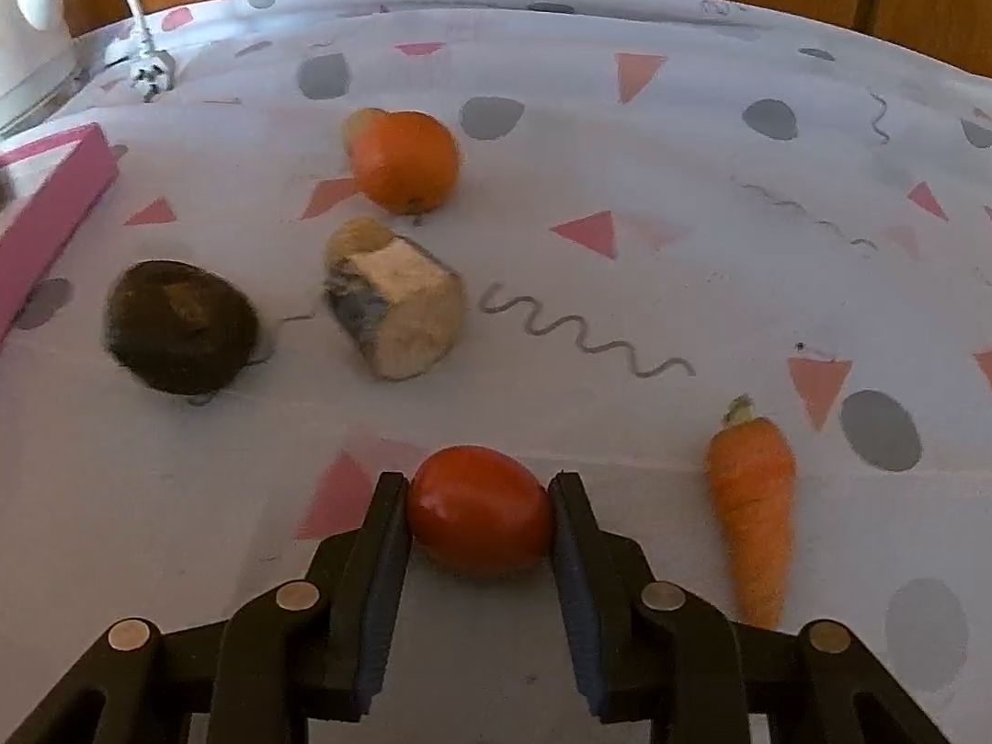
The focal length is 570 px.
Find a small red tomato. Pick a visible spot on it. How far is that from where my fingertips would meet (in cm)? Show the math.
Where the fingertips would meet: at (483, 491), depth ≈ 12.9 cm
Small red tomato: at (482, 510), depth ≈ 10.3 cm
Ahead = object depth - fingertip depth = 10.3 - 12.9 = -2.6 cm
Right of the fingertips ≈ 0.0 cm
Down from the fingertips ≈ -0.3 cm
Distance = √(ahead² + right² + down²) = √((-2.6)² + 0.0² + (-0.3)²) = 2.6 cm
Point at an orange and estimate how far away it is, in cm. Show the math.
Location: (405, 158)
Edges: (347, 161), (461, 161)
Size in pixels = 461 - 347 = 114 px
Actual size ≈ 4.1 cm
Depth = focal length · actual size / size in pixels = 570 · 4.1 / 114 = 20.5 cm
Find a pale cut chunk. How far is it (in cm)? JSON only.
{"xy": [399, 299], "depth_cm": 13.8}
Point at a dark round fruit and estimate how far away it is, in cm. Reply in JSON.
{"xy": [183, 326], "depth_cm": 14.1}
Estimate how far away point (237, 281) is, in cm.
18.6
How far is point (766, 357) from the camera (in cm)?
15.5
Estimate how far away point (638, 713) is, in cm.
6.4
